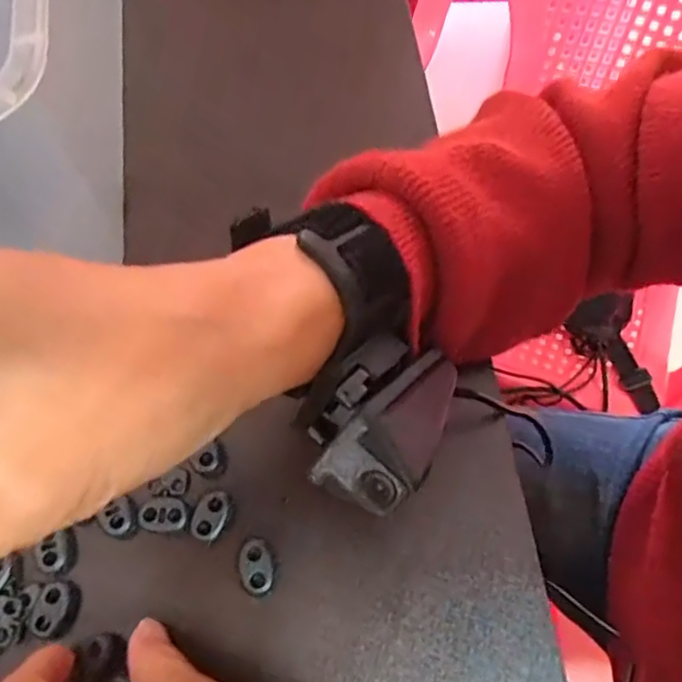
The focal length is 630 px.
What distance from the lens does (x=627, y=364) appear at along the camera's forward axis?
73.7 cm

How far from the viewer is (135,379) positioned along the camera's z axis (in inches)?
5.10

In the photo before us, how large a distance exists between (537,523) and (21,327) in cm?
42.4

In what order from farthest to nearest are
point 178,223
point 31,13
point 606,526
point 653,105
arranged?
point 606,526 → point 178,223 → point 653,105 → point 31,13

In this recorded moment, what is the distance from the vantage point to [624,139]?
0.251 m

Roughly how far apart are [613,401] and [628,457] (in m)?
0.296

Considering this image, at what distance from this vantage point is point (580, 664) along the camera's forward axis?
45.1 cm

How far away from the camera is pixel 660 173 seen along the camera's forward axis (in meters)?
0.243

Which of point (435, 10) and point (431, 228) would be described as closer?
point (431, 228)

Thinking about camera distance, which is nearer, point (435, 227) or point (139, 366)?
point (139, 366)

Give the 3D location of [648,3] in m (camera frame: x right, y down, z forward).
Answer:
(0.329, -0.361, 0.678)

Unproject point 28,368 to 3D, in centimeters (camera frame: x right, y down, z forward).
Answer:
(-6.0, 0.5, 12.2)

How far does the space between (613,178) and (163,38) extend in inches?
11.10

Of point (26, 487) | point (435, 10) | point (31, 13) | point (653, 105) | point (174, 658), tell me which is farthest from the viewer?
point (435, 10)

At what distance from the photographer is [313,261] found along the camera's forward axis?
0.568 feet

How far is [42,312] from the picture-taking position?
0.126 meters

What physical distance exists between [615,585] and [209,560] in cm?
30.3

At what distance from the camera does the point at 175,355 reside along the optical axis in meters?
0.135

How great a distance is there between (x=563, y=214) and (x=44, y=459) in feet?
0.663

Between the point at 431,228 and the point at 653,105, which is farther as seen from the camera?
the point at 653,105

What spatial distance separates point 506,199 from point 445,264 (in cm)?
4.5

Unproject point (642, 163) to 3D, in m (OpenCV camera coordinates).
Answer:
(0.118, -0.069, 0.247)

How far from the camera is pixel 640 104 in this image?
251 millimetres
